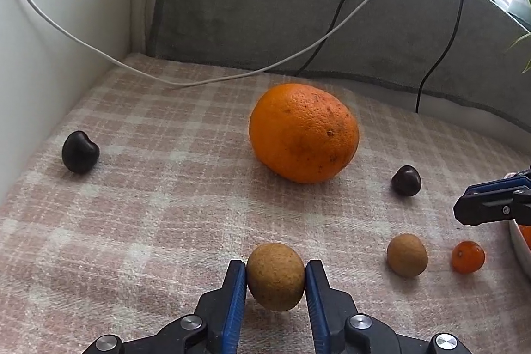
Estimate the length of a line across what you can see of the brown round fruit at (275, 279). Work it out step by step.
Physical size ≈ 2.8 cm
Edges: (275, 243), (275, 310)
Apparent size = 310 - 243 = 67 px
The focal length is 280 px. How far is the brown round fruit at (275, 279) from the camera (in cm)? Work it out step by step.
Distance = focal length * physical size / apparent size = 280 * 2.8 / 67 = 11.7 cm
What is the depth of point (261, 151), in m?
0.177
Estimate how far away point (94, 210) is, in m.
0.144
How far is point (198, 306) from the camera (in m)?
0.085
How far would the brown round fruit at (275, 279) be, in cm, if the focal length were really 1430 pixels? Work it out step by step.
Distance = focal length * physical size / apparent size = 1430 * 2.8 / 67 = 59.8 cm
